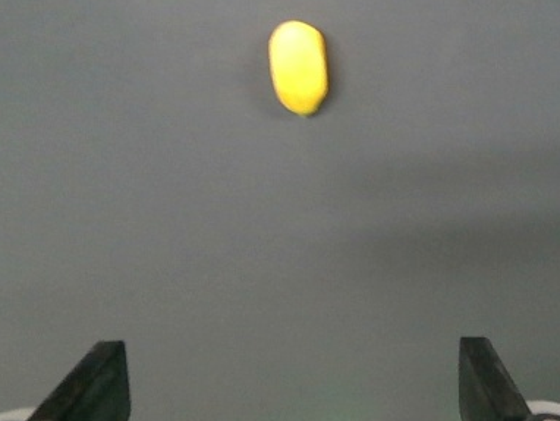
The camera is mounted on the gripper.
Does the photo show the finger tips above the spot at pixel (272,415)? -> Yes.
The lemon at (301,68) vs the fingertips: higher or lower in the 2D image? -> The lemon at (301,68) is higher in the 2D image.
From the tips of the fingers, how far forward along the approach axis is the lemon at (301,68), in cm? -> Roughly 34.5 centimeters ahead of the tips.
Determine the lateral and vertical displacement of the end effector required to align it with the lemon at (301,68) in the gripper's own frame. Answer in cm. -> The gripper should go 1.2 centimeters to the left and 7.4 centimeters up.
